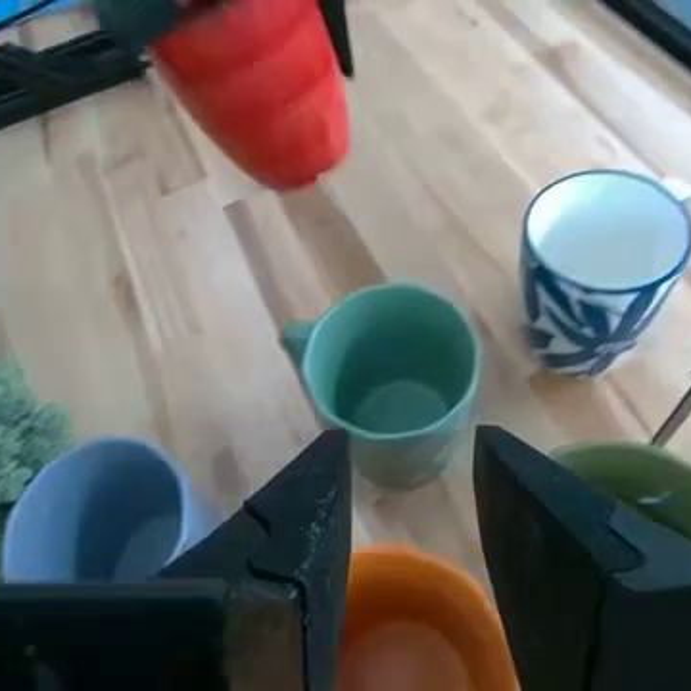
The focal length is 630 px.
Query: Would you disagree or agree that, from the camera's view, the green mug at 634,471 is not on the gripper's left?
a. disagree b. agree
Result: b. agree
Query: If you slide a sheet of paper down over the printed photo from its top edge, which of the orange mug at 425,642 or the green mug at 634,471 gets hidden first?
a. the green mug b. the orange mug
Result: a. the green mug
Query: After a horizontal flip of the picture, would the orange mug at 425,642 sit further to the right or left than the green mug at 634,471?
a. right b. left
Result: a. right
